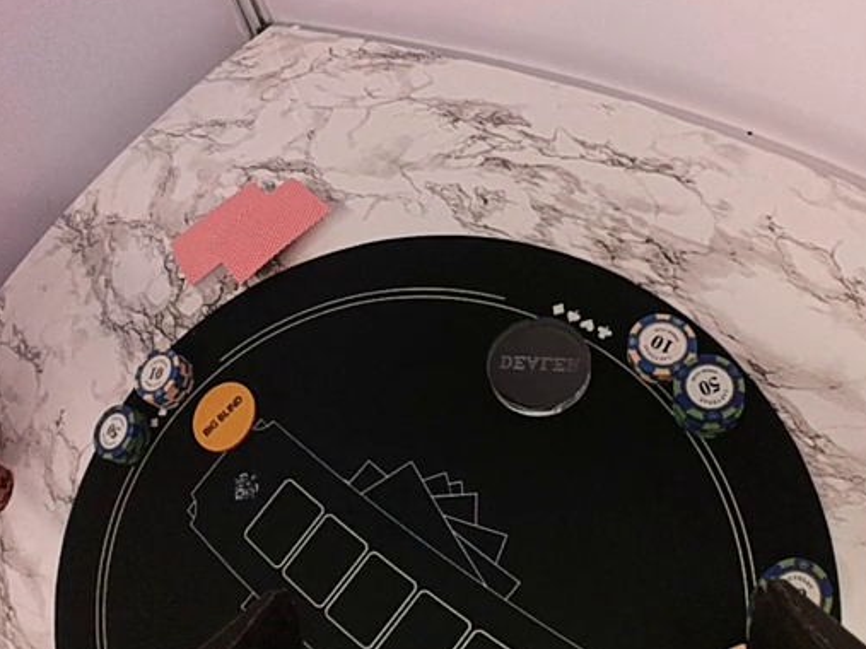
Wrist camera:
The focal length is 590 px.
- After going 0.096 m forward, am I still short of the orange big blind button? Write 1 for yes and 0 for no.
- 1
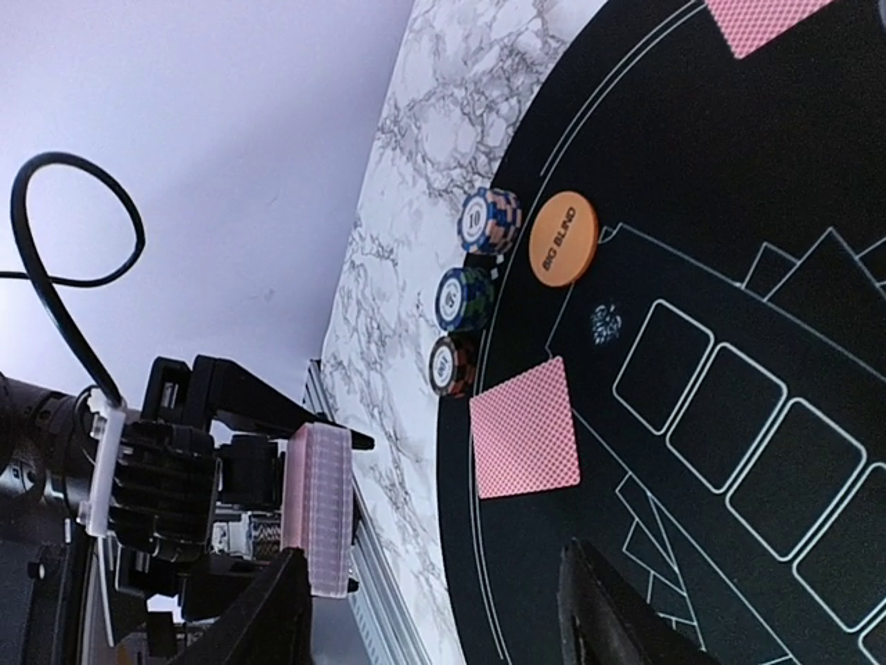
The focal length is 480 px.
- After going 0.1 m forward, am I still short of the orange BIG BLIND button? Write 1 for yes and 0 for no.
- 1
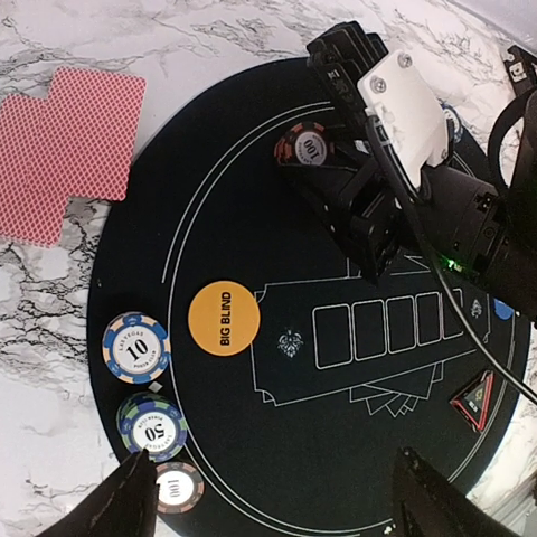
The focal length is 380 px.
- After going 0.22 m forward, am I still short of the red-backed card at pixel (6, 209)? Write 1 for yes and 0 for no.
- 0
